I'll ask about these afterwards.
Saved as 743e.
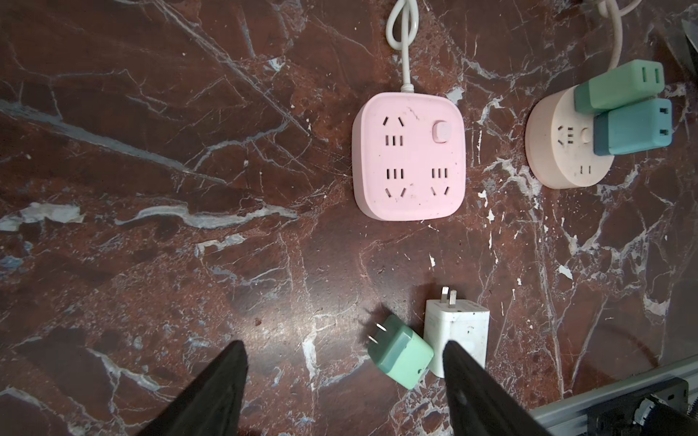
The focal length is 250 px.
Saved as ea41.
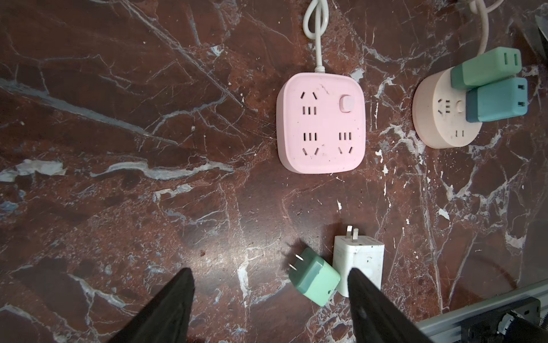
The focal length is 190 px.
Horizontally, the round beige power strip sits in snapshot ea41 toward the right.
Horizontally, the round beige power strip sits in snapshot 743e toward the right.
